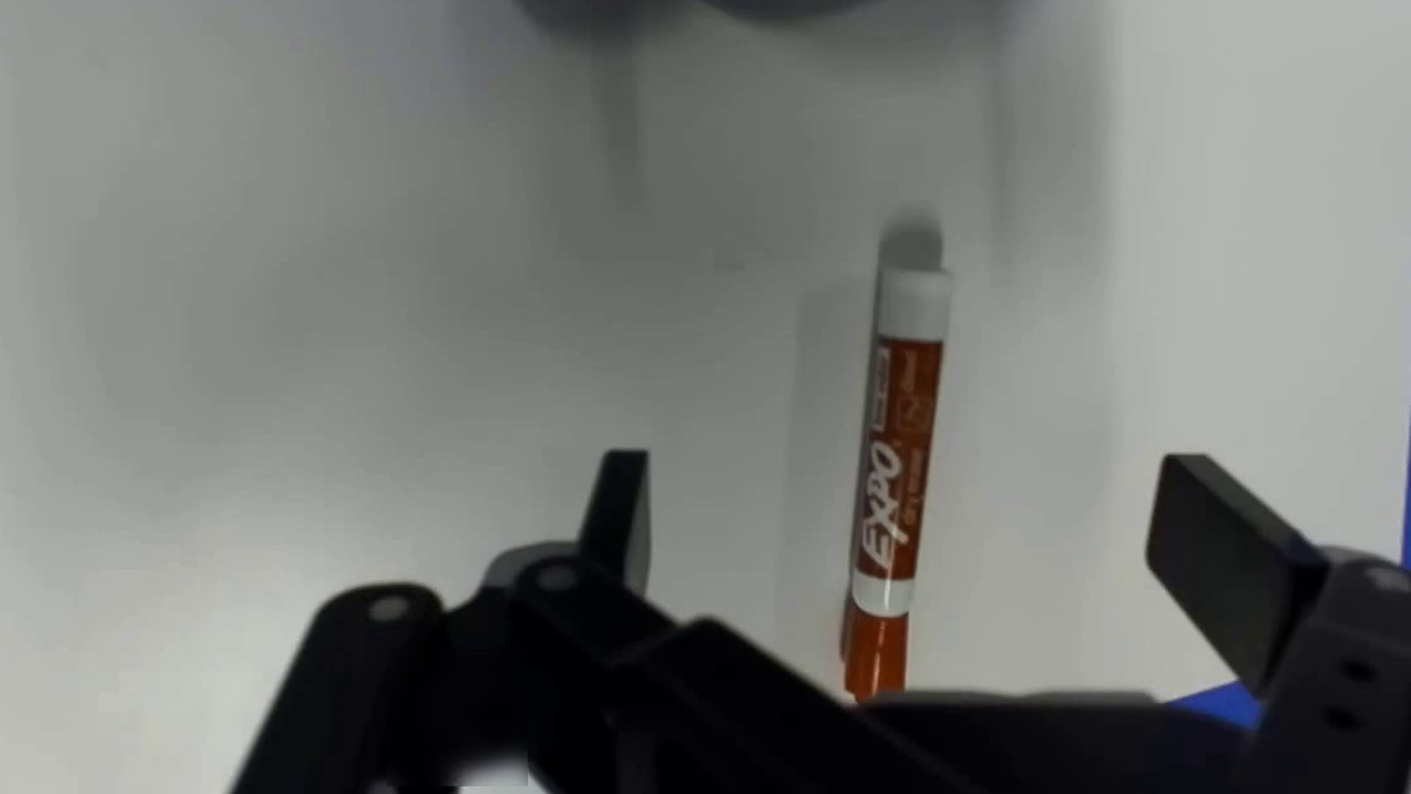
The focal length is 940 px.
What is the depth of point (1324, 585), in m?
0.116
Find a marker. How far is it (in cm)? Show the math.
Pixel: (906, 426)
Edges: (859, 465), (928, 472)
Size in the image = √((928 - 859)² + (472 - 465)²) = 69 px
True size ≈ 1.8 cm
Distance from the camera = focal length · true size / size in the image = 940 · 1.8 / 69 = 24.5 cm
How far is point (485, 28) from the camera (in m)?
0.202
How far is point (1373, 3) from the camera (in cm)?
26.6
